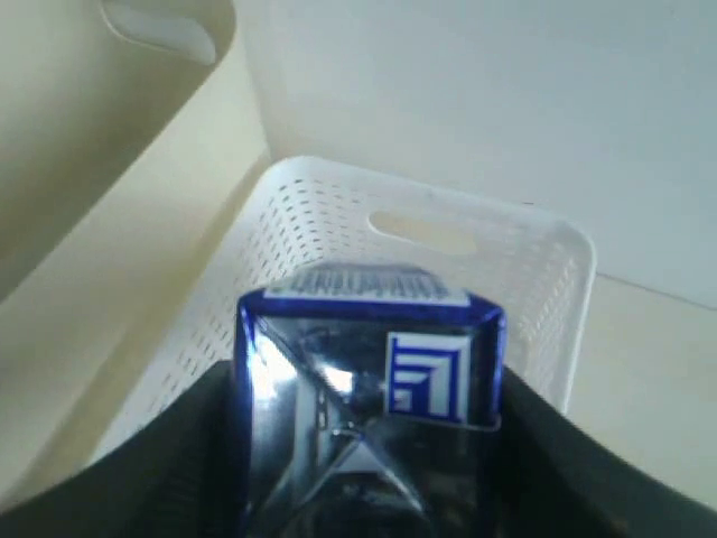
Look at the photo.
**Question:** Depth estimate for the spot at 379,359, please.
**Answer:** 7.7 cm

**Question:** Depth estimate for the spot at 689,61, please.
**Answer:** 19.2 cm

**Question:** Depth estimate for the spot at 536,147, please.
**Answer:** 25.8 cm

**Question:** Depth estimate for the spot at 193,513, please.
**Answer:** 7.6 cm

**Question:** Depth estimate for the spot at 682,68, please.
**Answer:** 19.6 cm

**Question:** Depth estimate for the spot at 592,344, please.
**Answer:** 28.7 cm

